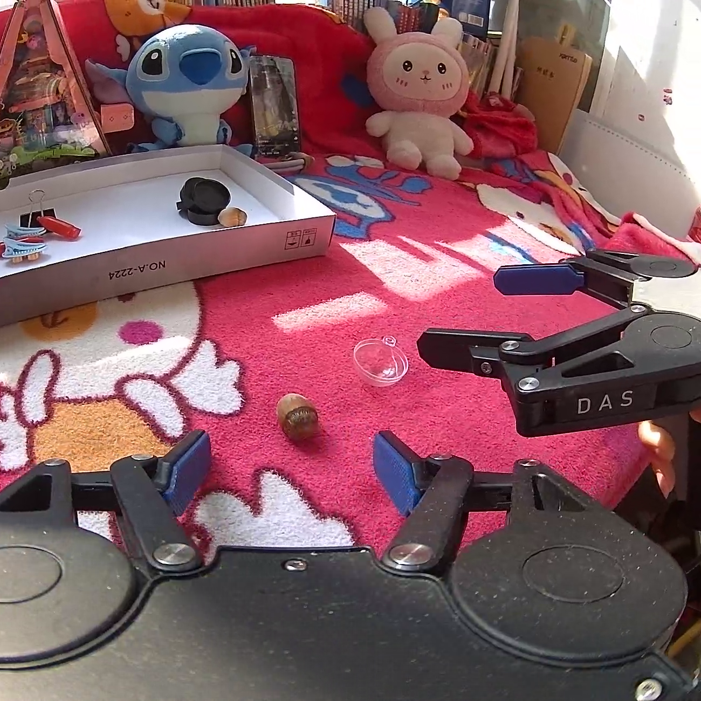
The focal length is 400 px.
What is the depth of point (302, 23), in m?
0.46
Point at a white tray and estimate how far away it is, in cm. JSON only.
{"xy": [125, 281], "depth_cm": 23.4}
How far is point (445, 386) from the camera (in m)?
0.22
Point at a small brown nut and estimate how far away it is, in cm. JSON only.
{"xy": [298, 417], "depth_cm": 17.7}
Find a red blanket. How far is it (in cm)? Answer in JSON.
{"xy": [432, 259], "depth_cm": 33.1}
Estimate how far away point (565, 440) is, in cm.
19.1
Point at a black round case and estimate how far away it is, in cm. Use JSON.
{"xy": [205, 201], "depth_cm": 32.0}
